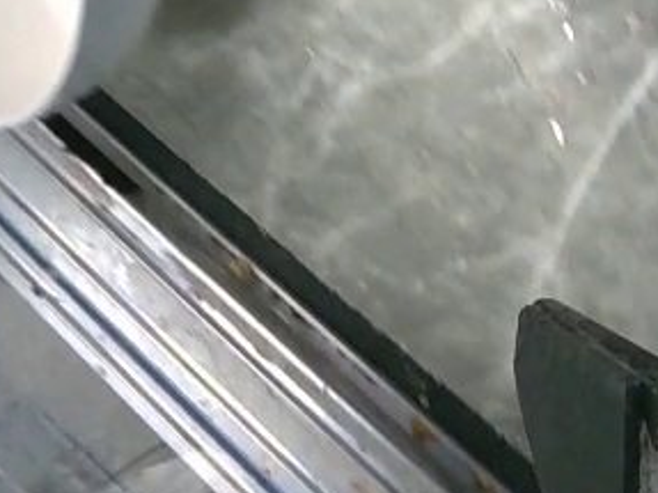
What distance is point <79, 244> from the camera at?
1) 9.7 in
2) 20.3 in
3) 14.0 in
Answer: 3
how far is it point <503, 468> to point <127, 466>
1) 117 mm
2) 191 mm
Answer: 2
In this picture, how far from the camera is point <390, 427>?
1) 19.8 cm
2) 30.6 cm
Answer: 2
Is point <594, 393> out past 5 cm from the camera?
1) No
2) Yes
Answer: 2
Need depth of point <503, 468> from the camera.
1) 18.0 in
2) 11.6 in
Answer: 2
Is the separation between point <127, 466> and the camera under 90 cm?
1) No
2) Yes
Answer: 2
